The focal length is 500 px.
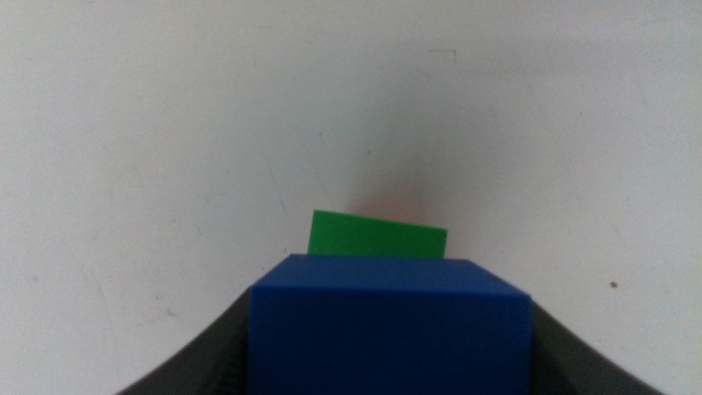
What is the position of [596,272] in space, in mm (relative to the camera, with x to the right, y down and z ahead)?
(135, 42, 276)

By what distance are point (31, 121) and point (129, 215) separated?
81mm

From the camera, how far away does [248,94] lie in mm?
288

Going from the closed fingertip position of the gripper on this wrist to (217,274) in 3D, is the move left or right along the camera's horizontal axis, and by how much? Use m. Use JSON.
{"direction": "left", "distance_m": 0.083}

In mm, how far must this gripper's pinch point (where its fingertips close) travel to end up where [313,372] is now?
18

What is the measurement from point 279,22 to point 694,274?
10.77 inches

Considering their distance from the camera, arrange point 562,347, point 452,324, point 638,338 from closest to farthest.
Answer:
point 562,347 < point 452,324 < point 638,338

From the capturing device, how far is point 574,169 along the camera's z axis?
28.0 cm

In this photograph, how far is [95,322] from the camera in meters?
0.285

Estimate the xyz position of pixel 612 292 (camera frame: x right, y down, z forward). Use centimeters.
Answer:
(14.4, 5.3, 27.5)

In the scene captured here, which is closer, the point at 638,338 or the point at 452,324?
the point at 452,324

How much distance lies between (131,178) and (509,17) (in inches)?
9.36

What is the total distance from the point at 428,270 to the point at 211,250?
0.528 ft

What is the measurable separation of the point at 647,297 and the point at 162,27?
1.029ft

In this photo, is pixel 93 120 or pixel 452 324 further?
pixel 93 120

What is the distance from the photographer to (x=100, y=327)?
285mm

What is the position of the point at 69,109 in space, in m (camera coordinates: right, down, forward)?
(-0.164, -0.051, 0.290)

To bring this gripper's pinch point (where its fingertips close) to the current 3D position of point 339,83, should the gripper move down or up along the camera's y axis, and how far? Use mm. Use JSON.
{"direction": "up", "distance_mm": 97}

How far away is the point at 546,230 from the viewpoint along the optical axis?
279 millimetres

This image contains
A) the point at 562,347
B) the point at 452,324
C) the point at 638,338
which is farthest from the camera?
the point at 638,338

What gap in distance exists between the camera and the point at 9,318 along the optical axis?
28.7 centimetres

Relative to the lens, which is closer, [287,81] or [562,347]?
[562,347]

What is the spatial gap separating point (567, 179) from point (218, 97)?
20.4 centimetres

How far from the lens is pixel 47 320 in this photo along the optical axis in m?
0.286

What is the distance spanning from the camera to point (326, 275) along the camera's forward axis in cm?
13.6

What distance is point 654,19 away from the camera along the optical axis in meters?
0.283

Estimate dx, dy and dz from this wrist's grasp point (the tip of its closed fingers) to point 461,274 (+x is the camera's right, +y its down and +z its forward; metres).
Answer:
(0.027, -0.007, 0.034)
